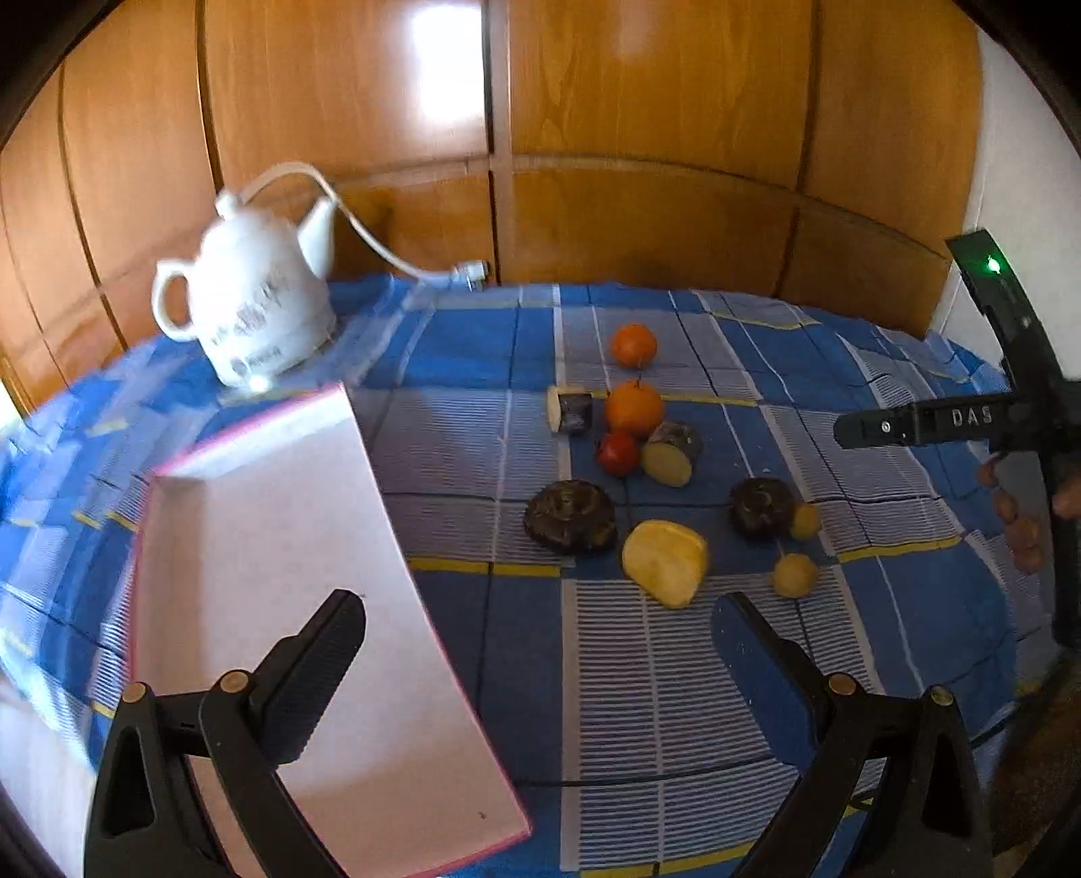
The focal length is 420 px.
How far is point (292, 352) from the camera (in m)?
0.33
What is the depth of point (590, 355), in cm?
35.2
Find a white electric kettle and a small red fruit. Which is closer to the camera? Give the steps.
White electric kettle: pixel (250, 318), depth ≈ 28.3 cm
Small red fruit: pixel (619, 453), depth ≈ 24.7 cm
Comparison: 24.7 < 28.3
Closer to the camera: small red fruit
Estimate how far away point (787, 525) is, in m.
0.21
